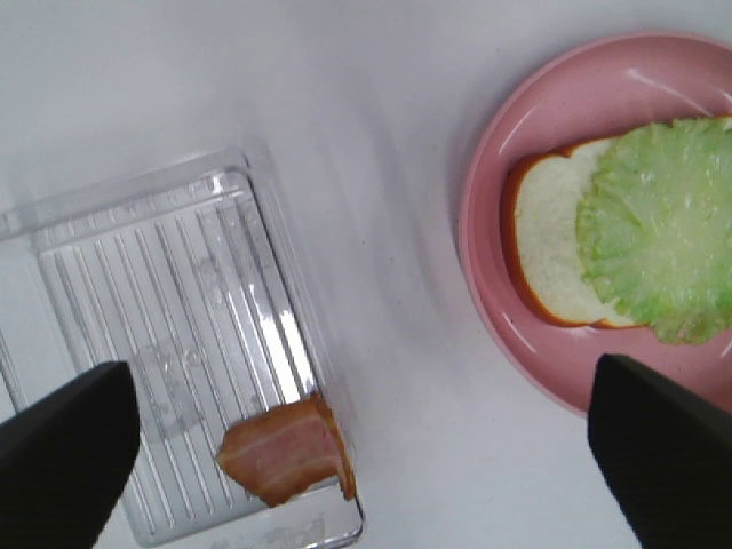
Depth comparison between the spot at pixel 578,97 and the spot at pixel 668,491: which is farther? the spot at pixel 578,97
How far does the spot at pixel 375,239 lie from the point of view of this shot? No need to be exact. about 31 centimeters
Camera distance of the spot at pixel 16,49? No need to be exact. about 30 centimeters
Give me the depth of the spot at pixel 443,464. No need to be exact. about 31 centimeters
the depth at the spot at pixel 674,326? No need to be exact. about 29 centimeters
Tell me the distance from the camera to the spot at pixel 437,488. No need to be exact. about 31 centimeters
